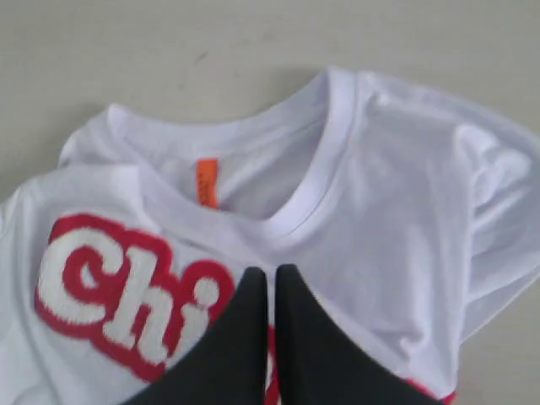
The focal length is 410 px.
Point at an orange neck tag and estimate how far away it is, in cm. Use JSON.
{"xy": [207, 166], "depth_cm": 28.7}
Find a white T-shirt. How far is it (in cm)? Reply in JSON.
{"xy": [394, 189], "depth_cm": 25.3}
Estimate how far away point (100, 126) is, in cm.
31.7
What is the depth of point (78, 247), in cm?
29.5
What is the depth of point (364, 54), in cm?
26.6
